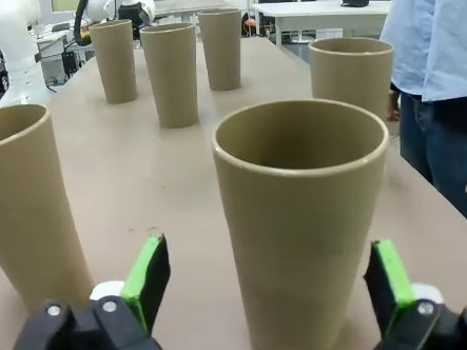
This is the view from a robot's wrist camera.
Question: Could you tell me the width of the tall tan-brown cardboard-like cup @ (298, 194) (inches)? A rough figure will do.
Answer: 3 inches

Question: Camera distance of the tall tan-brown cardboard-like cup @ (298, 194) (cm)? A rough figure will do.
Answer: 15 centimetres

